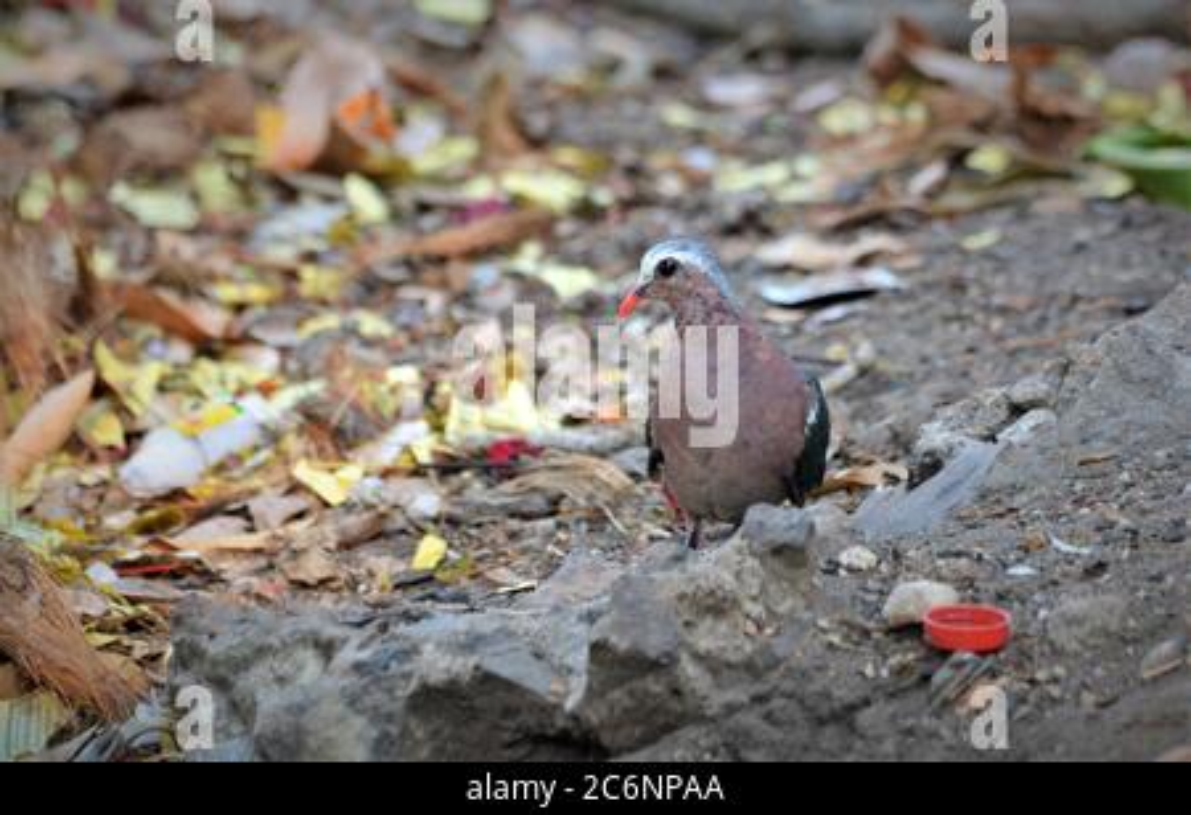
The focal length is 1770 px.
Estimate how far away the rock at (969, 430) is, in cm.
453.9
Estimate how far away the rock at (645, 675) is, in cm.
328.5
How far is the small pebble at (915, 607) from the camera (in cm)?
346.5
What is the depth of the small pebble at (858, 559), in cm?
374.0
